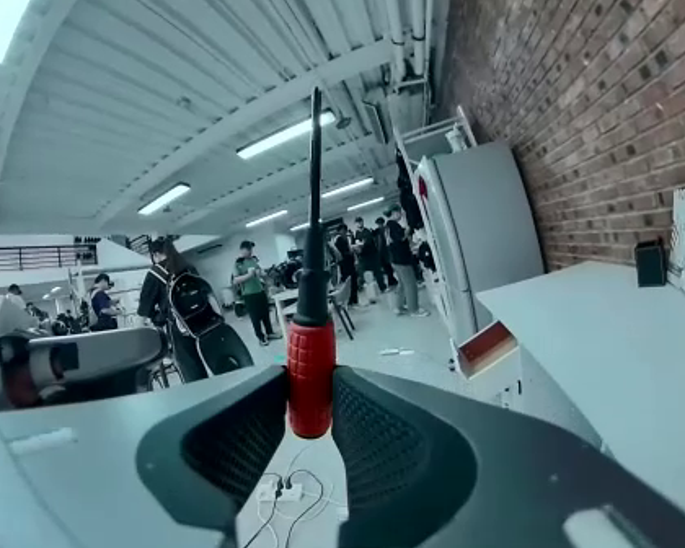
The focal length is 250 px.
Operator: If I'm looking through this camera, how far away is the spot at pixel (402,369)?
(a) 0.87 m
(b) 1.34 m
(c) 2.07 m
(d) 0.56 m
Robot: c
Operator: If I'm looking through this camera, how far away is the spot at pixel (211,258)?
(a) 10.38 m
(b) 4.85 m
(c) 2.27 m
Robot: b
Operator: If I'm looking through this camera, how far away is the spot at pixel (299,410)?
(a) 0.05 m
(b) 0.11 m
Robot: b
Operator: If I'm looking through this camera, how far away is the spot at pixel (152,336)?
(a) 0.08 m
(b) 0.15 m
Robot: b
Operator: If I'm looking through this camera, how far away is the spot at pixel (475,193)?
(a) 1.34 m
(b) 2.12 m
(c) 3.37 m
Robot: a
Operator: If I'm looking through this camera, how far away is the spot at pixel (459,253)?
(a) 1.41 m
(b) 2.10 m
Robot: a
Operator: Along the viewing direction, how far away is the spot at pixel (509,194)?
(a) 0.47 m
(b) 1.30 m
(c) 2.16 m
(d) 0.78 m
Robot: b
